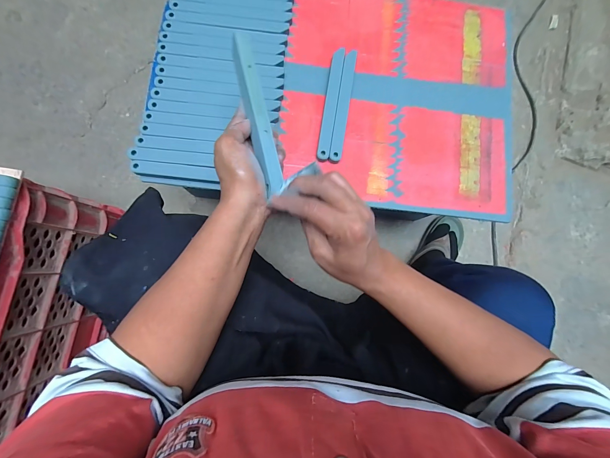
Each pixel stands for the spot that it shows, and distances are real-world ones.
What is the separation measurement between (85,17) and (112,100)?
0.259 m

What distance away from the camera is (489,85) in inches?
20.22

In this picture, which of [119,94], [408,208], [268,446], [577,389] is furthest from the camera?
[119,94]

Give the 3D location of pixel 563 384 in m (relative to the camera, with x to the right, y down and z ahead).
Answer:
(0.213, 0.128, 0.235)

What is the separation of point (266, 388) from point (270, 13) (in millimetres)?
563

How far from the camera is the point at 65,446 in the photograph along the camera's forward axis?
161 millimetres

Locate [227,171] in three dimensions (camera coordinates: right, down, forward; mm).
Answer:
(-69, -52, 256)

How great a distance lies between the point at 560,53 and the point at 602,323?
2.652 feet

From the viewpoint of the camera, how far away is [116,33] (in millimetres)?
785

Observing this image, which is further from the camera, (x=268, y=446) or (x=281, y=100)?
(x=281, y=100)

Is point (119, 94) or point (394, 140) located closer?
point (394, 140)

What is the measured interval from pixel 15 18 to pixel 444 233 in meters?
1.281

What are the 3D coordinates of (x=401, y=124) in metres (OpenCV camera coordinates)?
(0.164, -0.179, 0.486)

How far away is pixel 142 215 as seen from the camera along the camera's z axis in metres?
0.322

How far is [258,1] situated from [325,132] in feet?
0.865

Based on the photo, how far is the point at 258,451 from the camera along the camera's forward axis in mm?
166

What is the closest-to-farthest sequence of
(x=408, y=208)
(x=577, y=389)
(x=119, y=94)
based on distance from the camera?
1. (x=577, y=389)
2. (x=408, y=208)
3. (x=119, y=94)

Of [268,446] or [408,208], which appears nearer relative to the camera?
[268,446]

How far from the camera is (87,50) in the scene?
2.538ft

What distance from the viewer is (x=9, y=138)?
723 mm

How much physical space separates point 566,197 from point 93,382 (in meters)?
1.142

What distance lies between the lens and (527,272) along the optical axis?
2.617ft

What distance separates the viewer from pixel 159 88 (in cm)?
44.9
